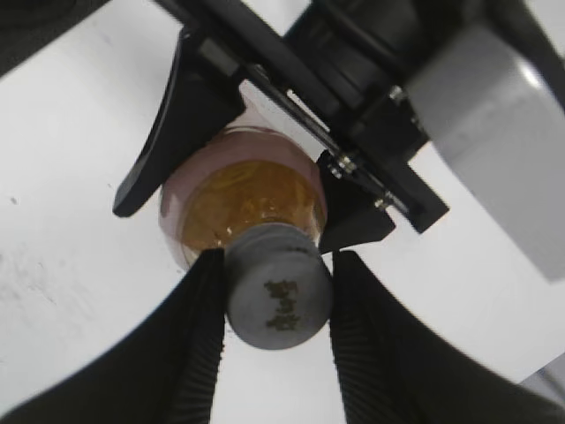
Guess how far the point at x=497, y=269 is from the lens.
17 in.

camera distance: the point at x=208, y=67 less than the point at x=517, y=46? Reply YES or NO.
NO.

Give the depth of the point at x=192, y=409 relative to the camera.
3 in.

